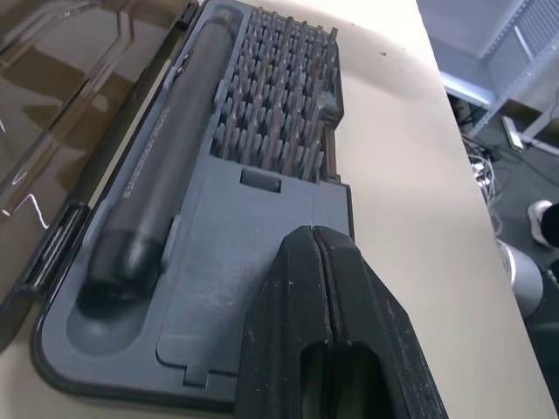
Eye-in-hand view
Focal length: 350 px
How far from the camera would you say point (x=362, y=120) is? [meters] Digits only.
0.195
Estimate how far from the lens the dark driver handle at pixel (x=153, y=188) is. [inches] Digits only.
4.0
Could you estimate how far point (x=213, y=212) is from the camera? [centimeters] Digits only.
11.0
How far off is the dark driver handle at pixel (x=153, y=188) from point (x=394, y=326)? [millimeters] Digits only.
76
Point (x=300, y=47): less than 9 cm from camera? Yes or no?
no
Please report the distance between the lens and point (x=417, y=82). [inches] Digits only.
10.0
